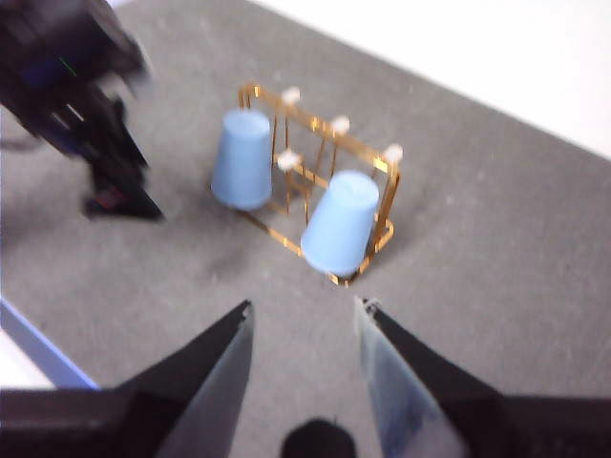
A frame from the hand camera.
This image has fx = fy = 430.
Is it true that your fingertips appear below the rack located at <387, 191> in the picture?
Yes.
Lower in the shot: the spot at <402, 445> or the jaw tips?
In the shot, the spot at <402, 445> appears lower than the jaw tips.
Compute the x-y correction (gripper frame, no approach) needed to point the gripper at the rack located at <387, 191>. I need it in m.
Shift 0.088 m right and 0.071 m down.
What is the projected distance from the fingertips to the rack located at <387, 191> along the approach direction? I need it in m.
0.372 m along the approach axis.
